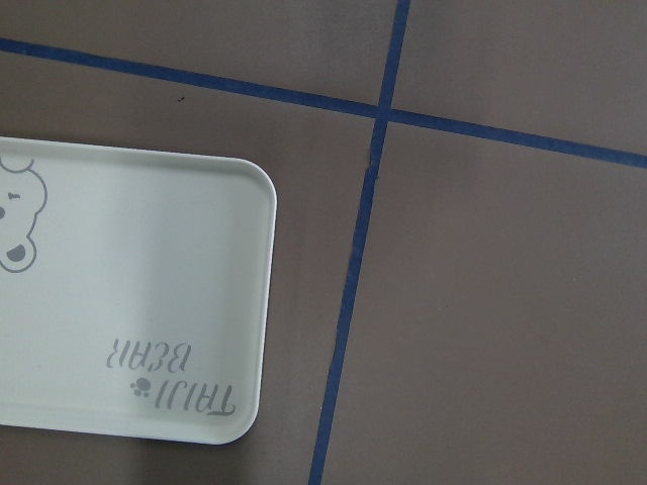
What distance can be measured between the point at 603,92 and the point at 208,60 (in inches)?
12.56

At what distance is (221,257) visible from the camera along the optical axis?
373 mm

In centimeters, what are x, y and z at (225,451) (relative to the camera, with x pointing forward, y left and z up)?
(37.7, 8.0, -17.0)

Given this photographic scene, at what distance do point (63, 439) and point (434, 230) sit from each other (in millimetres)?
342

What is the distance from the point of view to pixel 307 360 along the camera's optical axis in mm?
377

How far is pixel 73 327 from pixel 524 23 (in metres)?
0.437

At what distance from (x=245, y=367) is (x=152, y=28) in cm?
28.0

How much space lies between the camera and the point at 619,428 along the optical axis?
1.257 feet

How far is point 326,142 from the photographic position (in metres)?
0.375

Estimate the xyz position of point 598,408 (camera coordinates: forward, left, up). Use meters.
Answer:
(0.383, -0.225, -0.138)

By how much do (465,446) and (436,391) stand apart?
2.02 inches

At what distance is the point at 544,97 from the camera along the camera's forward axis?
37.7cm

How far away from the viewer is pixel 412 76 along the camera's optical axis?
0.375 meters

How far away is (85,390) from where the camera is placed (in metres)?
0.374

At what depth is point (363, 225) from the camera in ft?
1.234

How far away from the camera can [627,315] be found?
382 millimetres

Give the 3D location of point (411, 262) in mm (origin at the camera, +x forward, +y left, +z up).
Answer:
(377, -70, -17)

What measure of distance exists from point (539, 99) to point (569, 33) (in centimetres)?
5.9
